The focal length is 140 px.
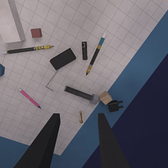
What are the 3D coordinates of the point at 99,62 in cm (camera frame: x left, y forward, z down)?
(-4.6, 41.7, -6.4)

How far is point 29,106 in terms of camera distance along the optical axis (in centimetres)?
47.7

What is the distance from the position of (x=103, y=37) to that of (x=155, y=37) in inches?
6.03

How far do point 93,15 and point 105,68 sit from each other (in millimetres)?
154

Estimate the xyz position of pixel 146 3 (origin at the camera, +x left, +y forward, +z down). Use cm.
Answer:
(-16.2, 35.2, -20.8)

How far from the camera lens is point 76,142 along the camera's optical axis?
56.5 centimetres

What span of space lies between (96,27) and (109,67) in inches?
4.87

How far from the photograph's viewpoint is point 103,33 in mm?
372

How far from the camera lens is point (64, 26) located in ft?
1.21

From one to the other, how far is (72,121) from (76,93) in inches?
5.42

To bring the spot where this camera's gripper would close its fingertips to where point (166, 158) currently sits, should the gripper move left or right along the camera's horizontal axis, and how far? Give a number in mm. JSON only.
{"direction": "right", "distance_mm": 1193}

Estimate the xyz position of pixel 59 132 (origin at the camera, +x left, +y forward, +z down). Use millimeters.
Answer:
(94, 535, 187)

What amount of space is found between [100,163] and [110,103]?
5.918ft

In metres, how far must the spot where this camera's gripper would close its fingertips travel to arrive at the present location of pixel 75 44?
0.29

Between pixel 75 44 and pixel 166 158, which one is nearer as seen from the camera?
pixel 75 44

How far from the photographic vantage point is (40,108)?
48.3cm

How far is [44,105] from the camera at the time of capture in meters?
0.48

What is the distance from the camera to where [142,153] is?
73.93 inches

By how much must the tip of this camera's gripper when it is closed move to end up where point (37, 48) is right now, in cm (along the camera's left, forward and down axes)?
(12.3, 24.3, -13.1)

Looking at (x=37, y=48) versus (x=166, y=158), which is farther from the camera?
(x=166, y=158)

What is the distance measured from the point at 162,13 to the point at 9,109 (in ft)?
1.82

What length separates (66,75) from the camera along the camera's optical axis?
43.2cm

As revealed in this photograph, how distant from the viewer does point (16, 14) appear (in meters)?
0.34
